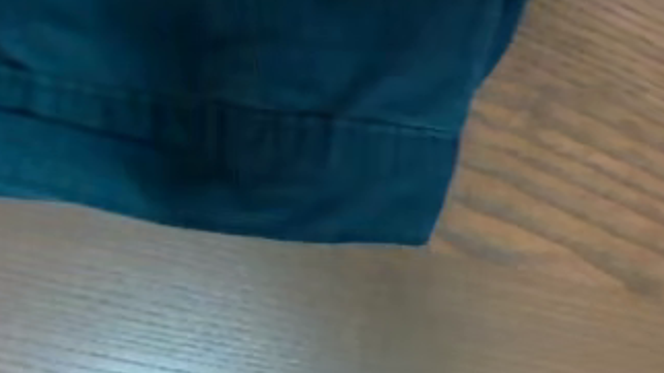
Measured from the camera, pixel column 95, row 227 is 0.282 m away.
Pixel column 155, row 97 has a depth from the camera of 0.200 m.
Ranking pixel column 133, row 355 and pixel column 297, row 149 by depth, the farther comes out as pixel column 133, row 355.
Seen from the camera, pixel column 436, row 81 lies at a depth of 0.213 m.
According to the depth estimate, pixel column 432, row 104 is 0.215 m from the camera.
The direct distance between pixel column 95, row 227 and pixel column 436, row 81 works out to 0.150 m.
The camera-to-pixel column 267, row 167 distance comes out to 0.208 m.
